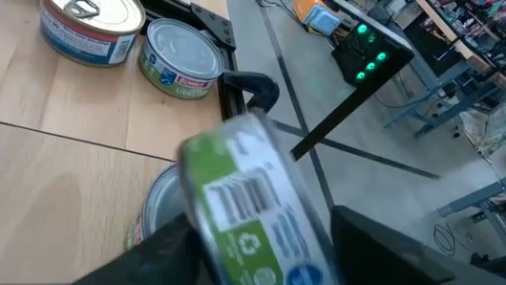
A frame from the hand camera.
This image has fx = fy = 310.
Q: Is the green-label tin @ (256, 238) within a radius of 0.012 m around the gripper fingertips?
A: no
